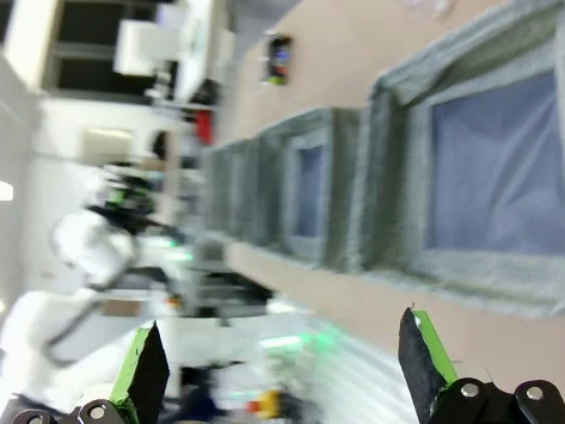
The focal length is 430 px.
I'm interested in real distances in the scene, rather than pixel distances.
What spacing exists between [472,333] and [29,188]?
20.316 ft

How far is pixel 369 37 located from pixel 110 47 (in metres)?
5.824

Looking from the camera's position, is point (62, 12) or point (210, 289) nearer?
point (210, 289)

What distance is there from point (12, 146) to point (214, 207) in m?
4.764

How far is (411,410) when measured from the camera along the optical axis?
2.171 feet

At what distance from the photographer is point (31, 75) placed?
4891 mm

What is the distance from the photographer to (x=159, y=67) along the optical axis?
4.860 meters

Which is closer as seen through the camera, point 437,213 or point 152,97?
point 437,213

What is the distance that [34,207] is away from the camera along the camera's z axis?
5358mm

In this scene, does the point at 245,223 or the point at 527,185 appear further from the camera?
the point at 245,223

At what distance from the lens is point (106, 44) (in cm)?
541.4

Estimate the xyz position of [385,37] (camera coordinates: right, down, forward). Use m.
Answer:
(0.144, -0.242, 0.564)

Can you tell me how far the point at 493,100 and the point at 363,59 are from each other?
282 mm

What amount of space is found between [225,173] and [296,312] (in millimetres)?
404

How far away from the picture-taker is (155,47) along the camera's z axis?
4.626 metres

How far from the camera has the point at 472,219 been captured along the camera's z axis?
1.319 ft

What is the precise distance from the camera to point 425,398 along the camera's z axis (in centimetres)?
10.9

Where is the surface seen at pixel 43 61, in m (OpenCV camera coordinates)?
(-3.126, -1.993, 4.902)

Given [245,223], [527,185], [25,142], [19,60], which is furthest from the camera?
[25,142]

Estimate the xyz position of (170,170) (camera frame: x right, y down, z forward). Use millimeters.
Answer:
(-658, -246, 2498)

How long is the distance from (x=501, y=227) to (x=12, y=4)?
5960 mm

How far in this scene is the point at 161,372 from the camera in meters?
0.132

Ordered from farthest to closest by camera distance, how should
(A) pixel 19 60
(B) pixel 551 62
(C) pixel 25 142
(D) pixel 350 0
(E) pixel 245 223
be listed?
(C) pixel 25 142, (A) pixel 19 60, (E) pixel 245 223, (D) pixel 350 0, (B) pixel 551 62
